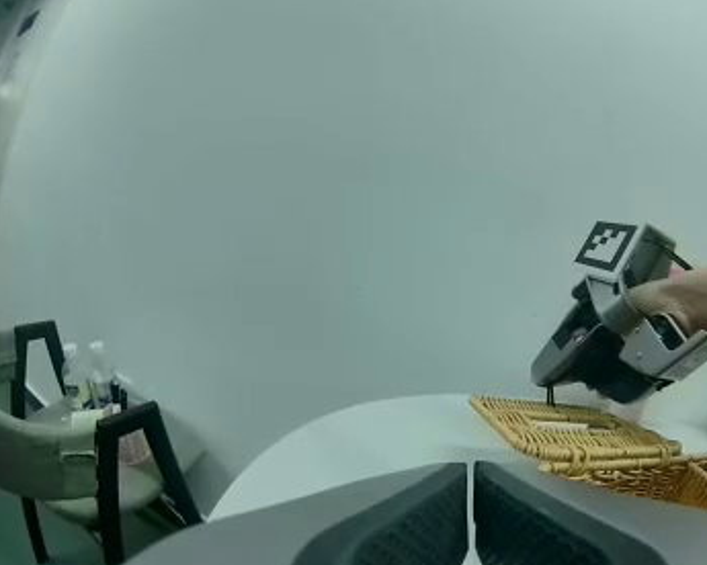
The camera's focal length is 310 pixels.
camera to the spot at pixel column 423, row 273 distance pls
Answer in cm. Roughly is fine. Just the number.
57
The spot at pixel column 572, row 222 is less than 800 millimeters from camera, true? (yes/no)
Yes
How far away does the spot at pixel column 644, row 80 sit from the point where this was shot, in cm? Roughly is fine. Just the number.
40
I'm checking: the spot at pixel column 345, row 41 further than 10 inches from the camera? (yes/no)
Yes
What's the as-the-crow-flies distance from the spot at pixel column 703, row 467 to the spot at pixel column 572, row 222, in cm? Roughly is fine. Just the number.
45
